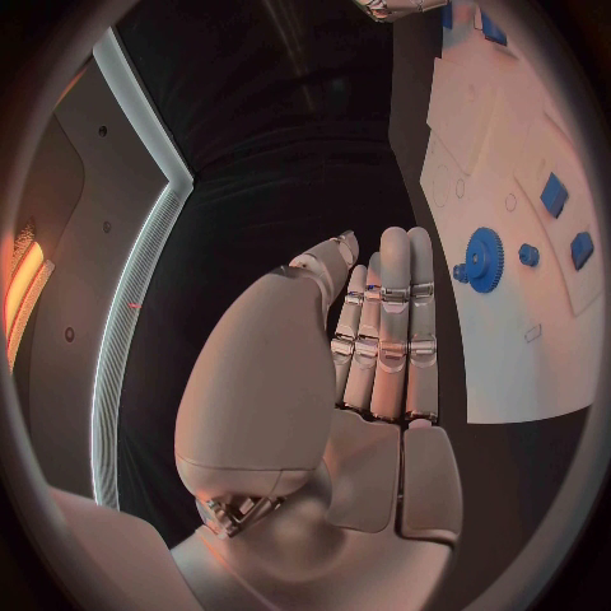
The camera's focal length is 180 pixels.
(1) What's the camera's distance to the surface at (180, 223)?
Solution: About 46.0 inches.
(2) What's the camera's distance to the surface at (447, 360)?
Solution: About 9.4 inches.
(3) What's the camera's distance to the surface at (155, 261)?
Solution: About 42.1 inches.
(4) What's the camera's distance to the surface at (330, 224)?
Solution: About 30.2 inches.
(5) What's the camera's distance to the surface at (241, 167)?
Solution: About 44.3 inches.
